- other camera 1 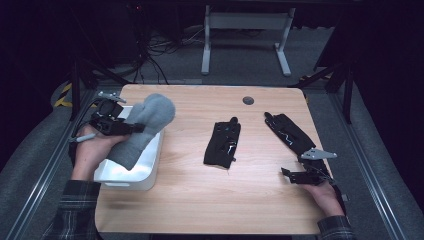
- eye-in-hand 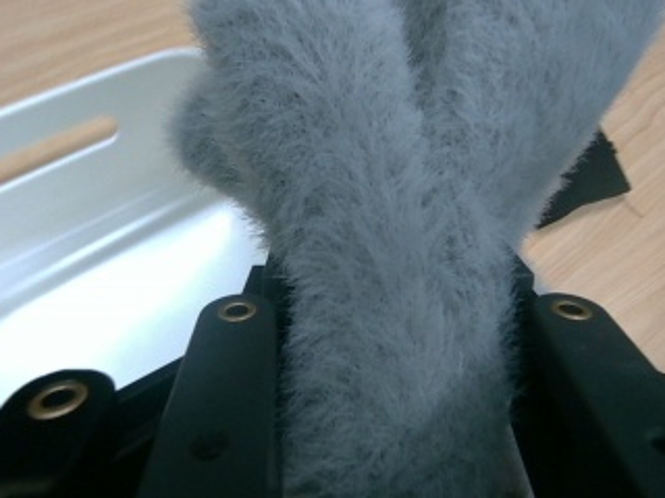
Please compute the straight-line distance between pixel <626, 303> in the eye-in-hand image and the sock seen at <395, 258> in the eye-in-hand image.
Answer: roughly 30 cm
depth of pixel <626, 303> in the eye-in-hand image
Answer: roughly 31 cm
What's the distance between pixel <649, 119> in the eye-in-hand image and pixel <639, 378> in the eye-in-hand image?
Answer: roughly 41 cm
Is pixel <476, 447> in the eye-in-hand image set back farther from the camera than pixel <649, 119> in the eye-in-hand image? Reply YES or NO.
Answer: NO
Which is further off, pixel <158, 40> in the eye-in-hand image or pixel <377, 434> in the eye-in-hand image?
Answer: pixel <158, 40> in the eye-in-hand image
